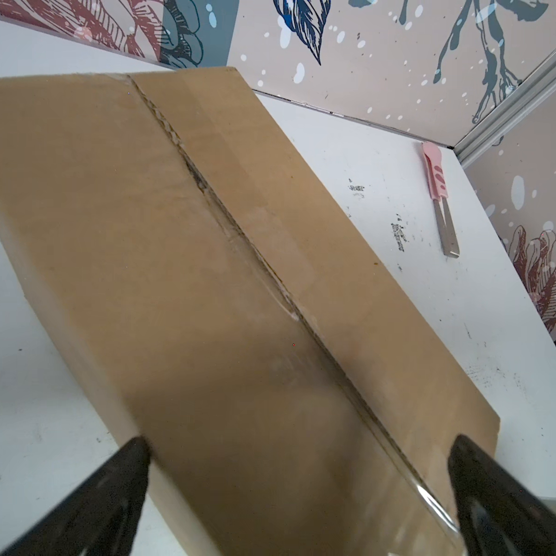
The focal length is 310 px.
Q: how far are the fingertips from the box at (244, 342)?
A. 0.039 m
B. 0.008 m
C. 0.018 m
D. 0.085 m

A

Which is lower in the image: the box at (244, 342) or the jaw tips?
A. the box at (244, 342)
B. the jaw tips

B

